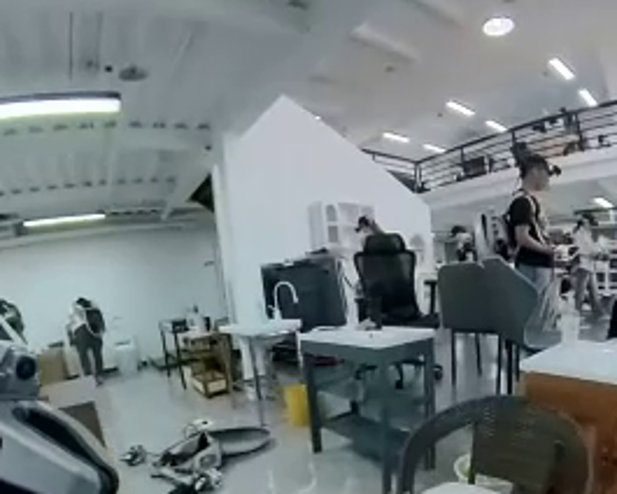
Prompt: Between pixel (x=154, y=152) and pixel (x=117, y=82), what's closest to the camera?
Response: pixel (x=117, y=82)

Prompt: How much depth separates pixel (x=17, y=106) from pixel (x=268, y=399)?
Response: roughly 106cm

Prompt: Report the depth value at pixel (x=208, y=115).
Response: roughly 368cm

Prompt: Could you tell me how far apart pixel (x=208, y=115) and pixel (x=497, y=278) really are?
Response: roughly 321cm

